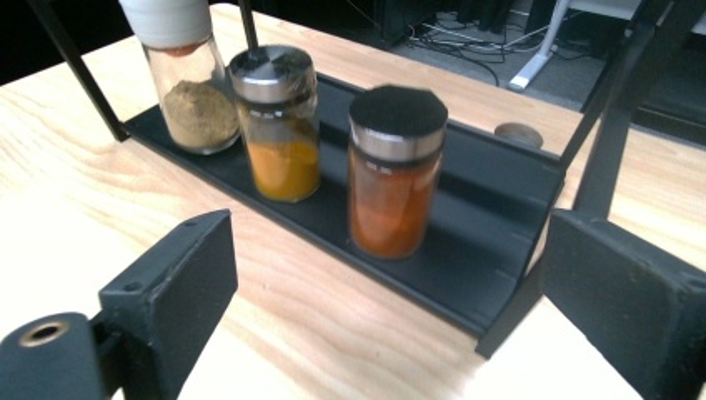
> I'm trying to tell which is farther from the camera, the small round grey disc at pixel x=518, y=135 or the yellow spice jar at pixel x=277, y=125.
It's the small round grey disc.
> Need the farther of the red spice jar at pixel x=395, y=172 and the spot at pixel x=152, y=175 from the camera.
The spot at pixel x=152, y=175 is further away.
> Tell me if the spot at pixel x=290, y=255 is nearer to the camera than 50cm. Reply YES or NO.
YES
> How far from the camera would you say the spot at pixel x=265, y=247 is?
Around 27.5cm.
